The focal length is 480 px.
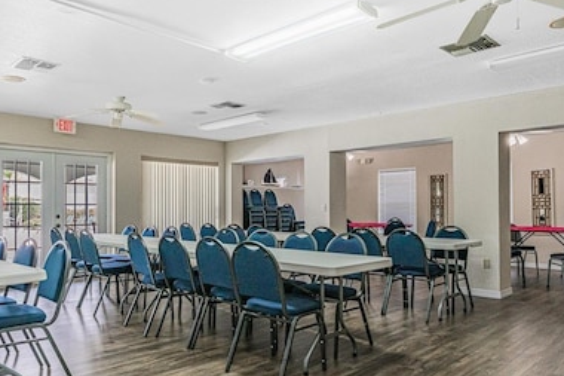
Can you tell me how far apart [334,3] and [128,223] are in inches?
230

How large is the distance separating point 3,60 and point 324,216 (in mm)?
5513

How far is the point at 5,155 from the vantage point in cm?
658

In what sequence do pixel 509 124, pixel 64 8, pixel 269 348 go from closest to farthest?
pixel 64 8 < pixel 269 348 < pixel 509 124

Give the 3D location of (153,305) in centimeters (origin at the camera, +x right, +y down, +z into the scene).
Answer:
(-127, 115, 455)

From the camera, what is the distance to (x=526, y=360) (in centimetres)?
381

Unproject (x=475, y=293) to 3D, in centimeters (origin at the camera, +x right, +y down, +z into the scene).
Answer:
(245, 137, 660)

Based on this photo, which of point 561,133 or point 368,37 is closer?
point 368,37

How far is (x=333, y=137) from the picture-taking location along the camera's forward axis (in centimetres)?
817

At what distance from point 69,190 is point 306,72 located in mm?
4502

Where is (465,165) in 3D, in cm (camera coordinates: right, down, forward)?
(237, -29, 677)

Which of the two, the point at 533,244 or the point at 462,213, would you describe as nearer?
the point at 462,213

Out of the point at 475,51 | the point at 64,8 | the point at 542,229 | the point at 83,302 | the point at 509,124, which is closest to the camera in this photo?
the point at 64,8

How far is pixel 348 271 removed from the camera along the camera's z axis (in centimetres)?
328

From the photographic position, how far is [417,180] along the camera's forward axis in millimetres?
10914

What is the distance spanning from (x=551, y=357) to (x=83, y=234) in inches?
178

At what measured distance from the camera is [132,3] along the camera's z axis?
3.14 metres

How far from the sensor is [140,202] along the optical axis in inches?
321

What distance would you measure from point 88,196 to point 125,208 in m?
0.66

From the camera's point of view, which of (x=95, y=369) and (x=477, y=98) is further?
(x=477, y=98)

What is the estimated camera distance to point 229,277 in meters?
3.39

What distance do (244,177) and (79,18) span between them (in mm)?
7310
